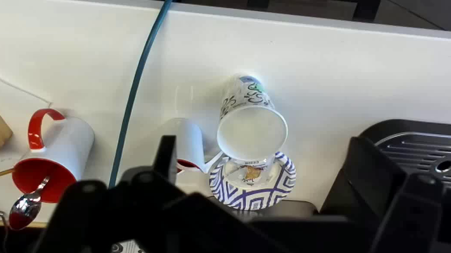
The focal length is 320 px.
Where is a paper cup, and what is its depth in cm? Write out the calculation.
Pixel: (251, 134)
Endpoints: (220, 114), (287, 124)
Size in pixels = sqrt((287 - 220)**2 + (124 - 114)**2) = 68 px
Actual size ~ 8.1 cm
Distance = focal length * actual size / size in pixels = 320 * 8.1 / 68 = 38.1 cm
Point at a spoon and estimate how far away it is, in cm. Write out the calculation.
Pixel: (27, 207)
Endpoints: (23, 195), (39, 211)
Size in pixels = sqrt((39 - 23)**2 + (211 - 195)**2) = 23 px
Actual size ~ 3.3 cm
Distance = focal length * actual size / size in pixels = 320 * 3.3 / 23 = 45.9 cm
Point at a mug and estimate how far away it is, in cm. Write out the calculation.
Pixel: (55, 158)
Endpoints: (29, 149), (84, 167)
Size in pixels = sqrt((84 - 29)**2 + (167 - 149)**2) = 58 px
Actual size ~ 7.9 cm
Distance = focal length * actual size / size in pixels = 320 * 7.9 / 58 = 43.6 cm
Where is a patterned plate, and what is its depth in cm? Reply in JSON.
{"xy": [249, 199], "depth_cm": 57.6}
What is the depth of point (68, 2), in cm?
41.5
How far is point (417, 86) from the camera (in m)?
0.474
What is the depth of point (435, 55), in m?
0.446
